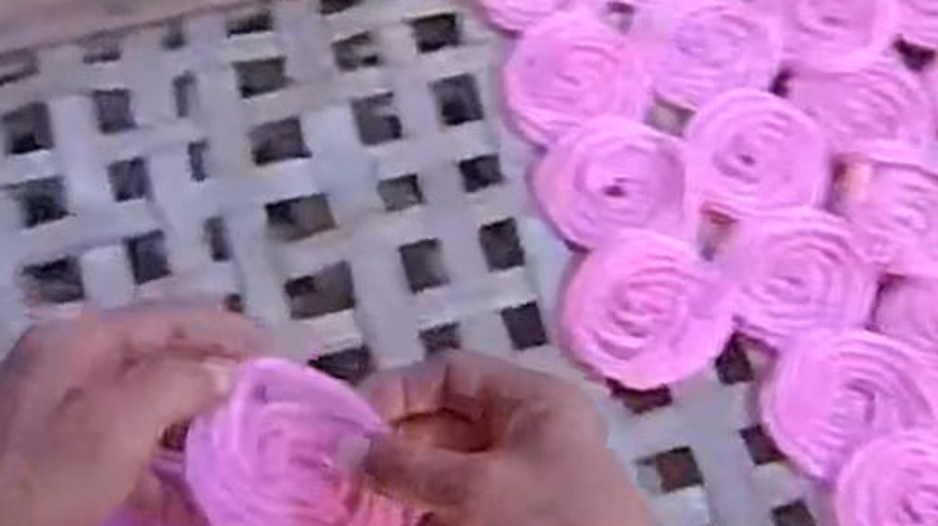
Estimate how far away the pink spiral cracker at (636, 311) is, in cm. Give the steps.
Endpoints: (559, 311), (733, 311)
Real span ≈ 7.9 cm
Apparent span = 733 - 559 = 174 px
Focal length ≈ 1320 px
Distance = focal length * real span / apparent span = 1320 * 7.9 / 174 = 59.9 cm
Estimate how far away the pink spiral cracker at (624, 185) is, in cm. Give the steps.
Endpoints: (530, 184), (687, 184)
Real span ≈ 7.5 cm
Apparent span = 687 - 530 = 157 px
Distance = focal length * real span / apparent span = 1320 * 7.5 / 157 = 63.1 cm
